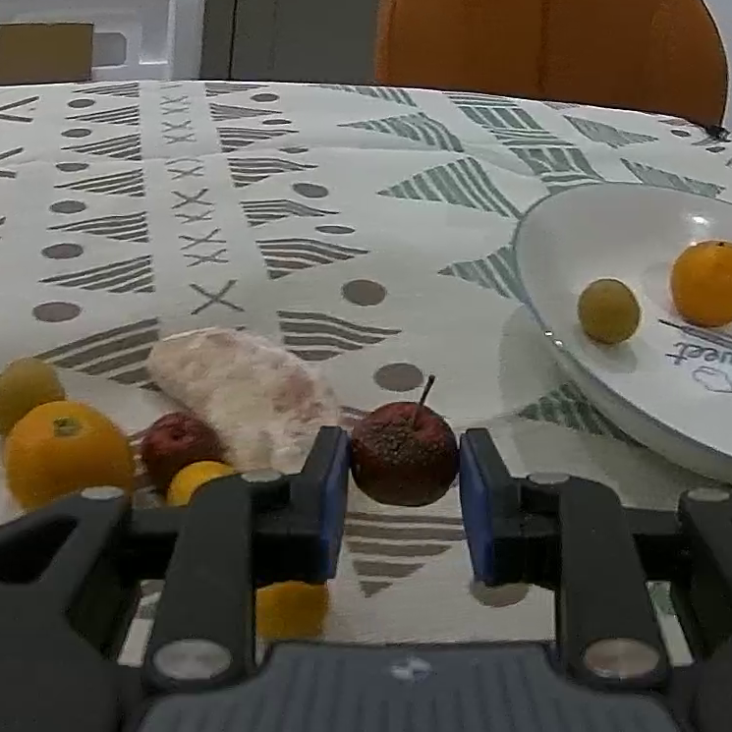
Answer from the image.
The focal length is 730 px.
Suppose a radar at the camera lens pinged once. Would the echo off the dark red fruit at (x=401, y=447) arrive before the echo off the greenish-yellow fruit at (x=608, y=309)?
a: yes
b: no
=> a
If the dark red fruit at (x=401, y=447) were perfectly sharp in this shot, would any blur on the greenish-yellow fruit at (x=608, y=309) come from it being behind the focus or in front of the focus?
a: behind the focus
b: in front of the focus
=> a
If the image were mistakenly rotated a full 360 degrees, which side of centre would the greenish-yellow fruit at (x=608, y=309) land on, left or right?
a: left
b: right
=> b
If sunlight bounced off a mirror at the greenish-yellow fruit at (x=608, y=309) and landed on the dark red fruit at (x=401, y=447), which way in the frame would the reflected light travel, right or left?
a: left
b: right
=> a
